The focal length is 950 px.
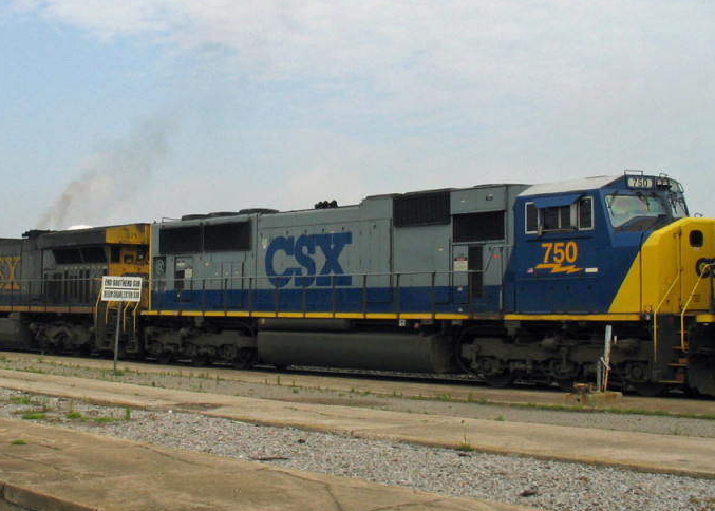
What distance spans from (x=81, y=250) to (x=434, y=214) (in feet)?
44.1

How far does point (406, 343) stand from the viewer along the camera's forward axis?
2081 centimetres

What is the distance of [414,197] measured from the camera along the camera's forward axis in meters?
21.0

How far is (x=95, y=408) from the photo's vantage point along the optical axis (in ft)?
47.0

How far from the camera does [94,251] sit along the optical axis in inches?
1136

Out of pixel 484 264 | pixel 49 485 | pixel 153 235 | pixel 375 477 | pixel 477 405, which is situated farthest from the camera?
pixel 153 235

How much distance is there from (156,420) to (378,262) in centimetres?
947

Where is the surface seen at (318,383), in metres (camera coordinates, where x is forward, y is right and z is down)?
(20.76, -0.85, 2.77)

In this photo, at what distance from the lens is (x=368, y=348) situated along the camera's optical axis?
21.5 metres

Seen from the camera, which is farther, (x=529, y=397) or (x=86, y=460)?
(x=529, y=397)

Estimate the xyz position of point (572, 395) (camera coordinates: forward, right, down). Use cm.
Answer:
(1635, 359, 233)

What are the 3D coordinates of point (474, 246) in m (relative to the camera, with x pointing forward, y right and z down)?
(20.02, 2.42, -0.19)

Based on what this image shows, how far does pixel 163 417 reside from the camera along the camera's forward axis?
44.0ft

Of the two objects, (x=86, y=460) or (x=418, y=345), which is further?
(x=418, y=345)

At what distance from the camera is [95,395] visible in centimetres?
1572

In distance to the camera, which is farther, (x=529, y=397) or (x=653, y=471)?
(x=529, y=397)

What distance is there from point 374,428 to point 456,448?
178 centimetres

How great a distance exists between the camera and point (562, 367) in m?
18.5

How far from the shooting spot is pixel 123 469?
846 centimetres

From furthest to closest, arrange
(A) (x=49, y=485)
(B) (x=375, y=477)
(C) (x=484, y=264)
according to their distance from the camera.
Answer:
(C) (x=484, y=264)
(B) (x=375, y=477)
(A) (x=49, y=485)

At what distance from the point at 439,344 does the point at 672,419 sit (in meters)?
6.91

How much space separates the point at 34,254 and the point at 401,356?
52.4ft

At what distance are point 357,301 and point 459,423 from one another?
9.18 m
